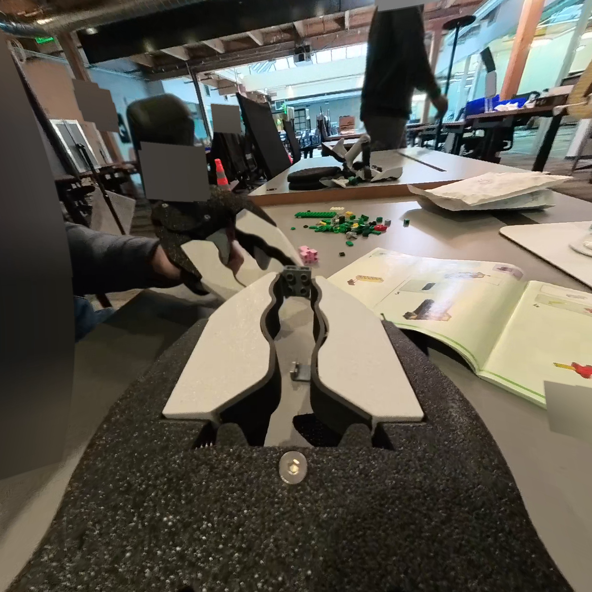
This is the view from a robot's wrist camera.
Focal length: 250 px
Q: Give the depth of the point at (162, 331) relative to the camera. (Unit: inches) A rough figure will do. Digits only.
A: 11
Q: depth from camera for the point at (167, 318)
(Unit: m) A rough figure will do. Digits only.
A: 0.30
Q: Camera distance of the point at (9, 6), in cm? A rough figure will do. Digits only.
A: 359
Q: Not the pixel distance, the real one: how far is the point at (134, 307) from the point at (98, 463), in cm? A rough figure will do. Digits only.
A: 33
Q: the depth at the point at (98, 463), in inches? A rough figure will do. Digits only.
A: 2
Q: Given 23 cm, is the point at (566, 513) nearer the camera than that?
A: yes
